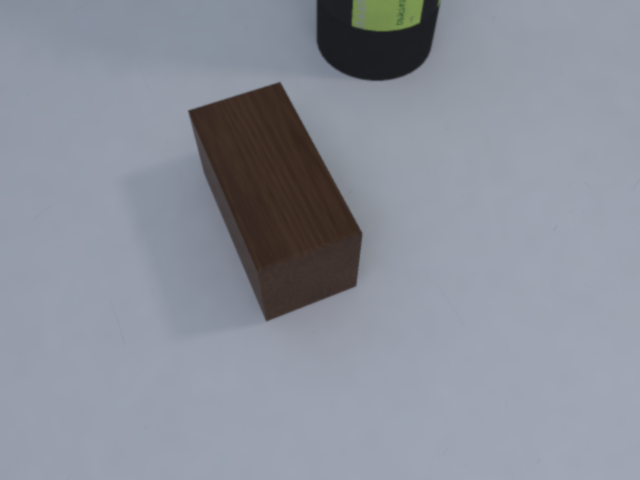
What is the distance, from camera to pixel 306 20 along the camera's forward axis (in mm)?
429

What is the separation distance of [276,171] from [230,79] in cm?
13.0

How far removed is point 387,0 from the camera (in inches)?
13.71

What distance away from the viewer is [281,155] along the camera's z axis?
301 millimetres

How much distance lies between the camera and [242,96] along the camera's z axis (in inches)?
12.59

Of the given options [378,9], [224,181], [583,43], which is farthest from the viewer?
[583,43]

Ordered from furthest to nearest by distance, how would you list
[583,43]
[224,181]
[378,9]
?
[583,43]
[378,9]
[224,181]

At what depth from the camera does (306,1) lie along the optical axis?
17.25 inches

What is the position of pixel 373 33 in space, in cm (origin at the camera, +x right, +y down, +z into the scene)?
(3.1, -11.9, 36.8)

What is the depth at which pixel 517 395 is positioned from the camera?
0.299 meters

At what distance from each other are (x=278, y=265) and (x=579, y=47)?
0.895 feet

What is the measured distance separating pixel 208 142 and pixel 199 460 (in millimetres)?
146

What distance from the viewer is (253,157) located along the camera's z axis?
0.986 feet

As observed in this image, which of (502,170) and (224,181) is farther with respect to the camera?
(502,170)

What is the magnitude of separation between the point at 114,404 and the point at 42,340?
0.168 ft

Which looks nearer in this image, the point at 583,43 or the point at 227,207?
the point at 227,207

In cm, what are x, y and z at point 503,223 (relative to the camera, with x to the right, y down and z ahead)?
(10.0, -0.9, 34.8)

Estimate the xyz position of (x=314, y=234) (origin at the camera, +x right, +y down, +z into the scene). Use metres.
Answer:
(-0.002, -0.002, 0.279)

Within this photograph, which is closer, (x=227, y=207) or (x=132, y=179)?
(x=227, y=207)

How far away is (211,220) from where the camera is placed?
0.348 meters

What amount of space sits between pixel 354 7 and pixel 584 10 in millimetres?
181

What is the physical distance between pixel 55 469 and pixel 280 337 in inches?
4.55

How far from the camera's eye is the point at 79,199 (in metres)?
0.354
